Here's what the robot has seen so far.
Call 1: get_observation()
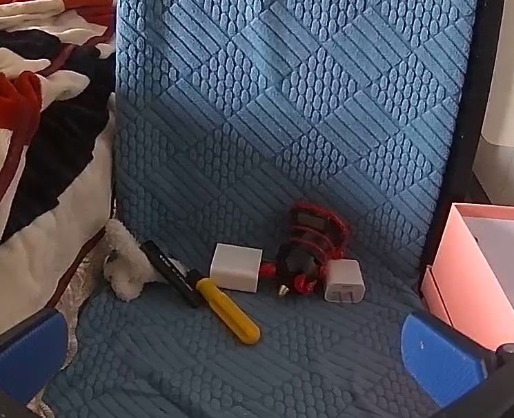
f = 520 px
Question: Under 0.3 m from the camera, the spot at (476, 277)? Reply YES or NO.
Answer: NO

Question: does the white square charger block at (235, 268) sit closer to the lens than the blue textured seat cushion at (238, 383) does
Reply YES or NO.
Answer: NO

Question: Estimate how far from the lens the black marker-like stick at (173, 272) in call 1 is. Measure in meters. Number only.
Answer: 0.524

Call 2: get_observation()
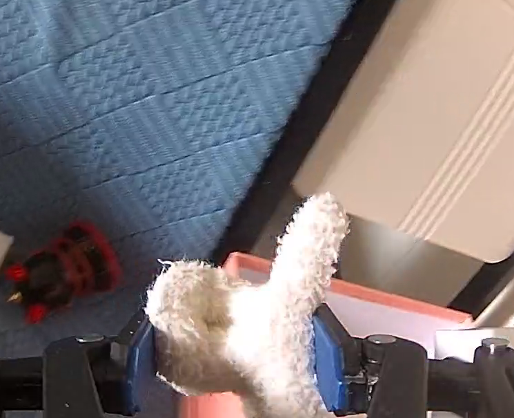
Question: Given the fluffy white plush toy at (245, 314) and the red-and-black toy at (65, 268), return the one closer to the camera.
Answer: fluffy white plush toy

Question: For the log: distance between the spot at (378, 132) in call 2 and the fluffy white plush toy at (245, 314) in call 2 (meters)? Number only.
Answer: 0.326

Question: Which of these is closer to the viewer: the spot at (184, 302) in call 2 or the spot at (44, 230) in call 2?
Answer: spot at (184, 302) in call 2

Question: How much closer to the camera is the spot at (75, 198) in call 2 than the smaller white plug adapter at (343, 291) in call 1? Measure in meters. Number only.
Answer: 0.092

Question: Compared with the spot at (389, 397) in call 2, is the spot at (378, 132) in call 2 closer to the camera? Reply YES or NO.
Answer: NO

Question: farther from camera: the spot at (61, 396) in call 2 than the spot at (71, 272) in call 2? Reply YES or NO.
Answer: NO

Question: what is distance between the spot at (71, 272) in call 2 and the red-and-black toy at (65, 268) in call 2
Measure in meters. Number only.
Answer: 0.006

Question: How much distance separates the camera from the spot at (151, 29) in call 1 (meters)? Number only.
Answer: 0.483

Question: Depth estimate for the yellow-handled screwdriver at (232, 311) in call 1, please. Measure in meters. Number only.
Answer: 0.504

